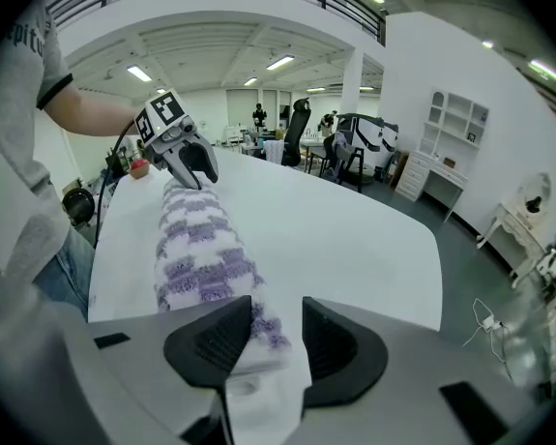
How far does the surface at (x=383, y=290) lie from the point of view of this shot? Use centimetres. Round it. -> 15 cm
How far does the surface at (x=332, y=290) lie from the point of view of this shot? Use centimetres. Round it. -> 16 cm
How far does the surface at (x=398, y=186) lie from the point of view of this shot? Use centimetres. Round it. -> 299 cm
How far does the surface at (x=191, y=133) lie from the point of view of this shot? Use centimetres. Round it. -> 25 cm
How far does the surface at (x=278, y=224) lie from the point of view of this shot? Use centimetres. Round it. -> 25 cm
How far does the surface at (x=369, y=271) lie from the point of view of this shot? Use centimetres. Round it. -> 18 cm
